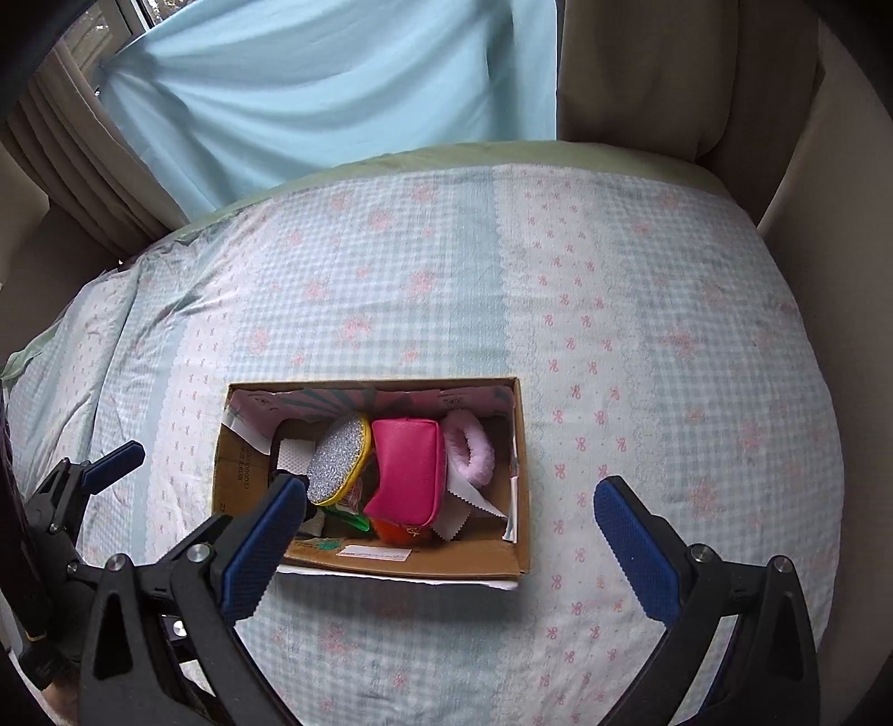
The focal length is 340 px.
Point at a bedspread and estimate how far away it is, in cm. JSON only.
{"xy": [643, 316], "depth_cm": 39.5}
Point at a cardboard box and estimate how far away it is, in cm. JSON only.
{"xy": [491, 553], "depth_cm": 27.9}
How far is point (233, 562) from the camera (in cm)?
6.6
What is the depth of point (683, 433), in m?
0.33
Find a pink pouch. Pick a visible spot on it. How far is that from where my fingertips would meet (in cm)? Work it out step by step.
Where the fingertips would meet: pixel (450, 477), depth ≈ 12.9 cm
Pink pouch: pixel (411, 452), depth ≈ 29.5 cm
Ahead = object depth - fingertip depth = 29.5 - 12.9 = 16.6 cm
Right of the fingertips ≈ -3.3 cm
Down from the fingertips ≈ 2.5 cm
Straight-line distance = √(ahead² + right² + down²) = √(16.6² + (-3.3)² + 2.5²) = 17.1 cm
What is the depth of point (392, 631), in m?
0.30
